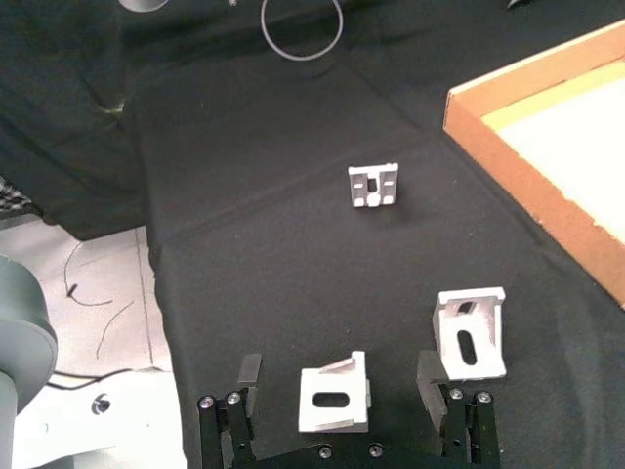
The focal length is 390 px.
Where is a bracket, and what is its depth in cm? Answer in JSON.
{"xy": [467, 315], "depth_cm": 23.6}
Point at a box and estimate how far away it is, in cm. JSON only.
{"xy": [541, 121], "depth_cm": 33.5}
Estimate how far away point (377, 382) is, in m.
0.235
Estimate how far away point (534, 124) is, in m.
0.333
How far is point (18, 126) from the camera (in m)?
0.920
